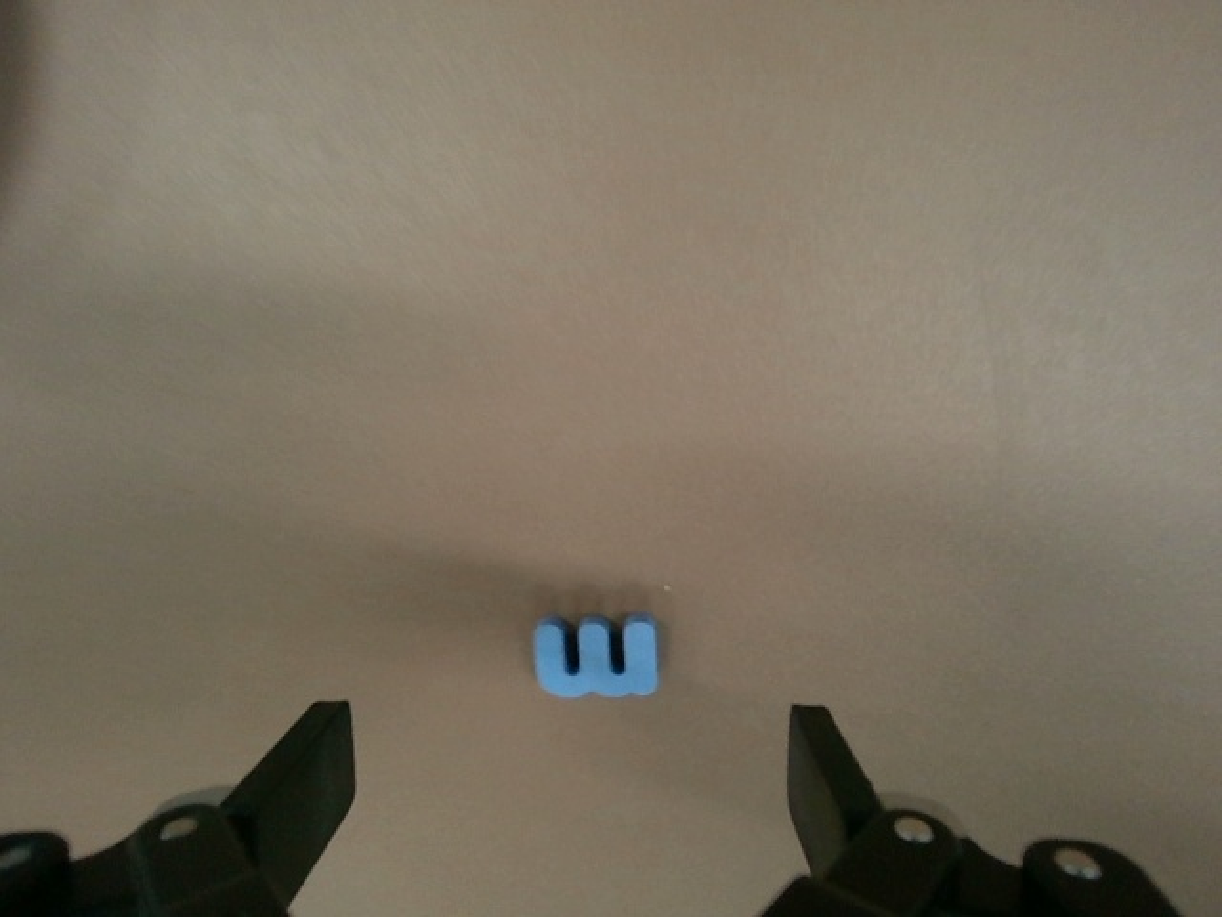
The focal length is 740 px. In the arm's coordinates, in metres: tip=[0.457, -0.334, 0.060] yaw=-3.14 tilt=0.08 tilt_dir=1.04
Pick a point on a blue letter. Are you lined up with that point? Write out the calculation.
Blue letter: pixel (594, 658)
Spot straight below the gripper: (590, 644)
Gap right in the picture: about 0.001 m
Gap up in the picture: about -0.004 m
Picture right, in the arm's axes = (cos(yaw), sin(yaw)) = (cos(-3.14), sin(-3.14)) = (-1.000, -0.002)
Picture up, in the arm's axes = (-sin(yaw), cos(yaw)) = (0.002, -1.000)
Move = gap right * picture right + gap up * picture up = 0.001 * (-1.000, -0.002) + (-0.004) * (0.002, -1.000) = (-0.001, 0.004) m
New position = tip + move = (0.457, -0.334) + (-0.001, 0.004) = (0.456, -0.330) m
Distance to move = sqrt((-0.001)^2 + 0.004^2) = 0.004 m
Lined up (within 0.02 m)? 0.004 < 0.02, so yes
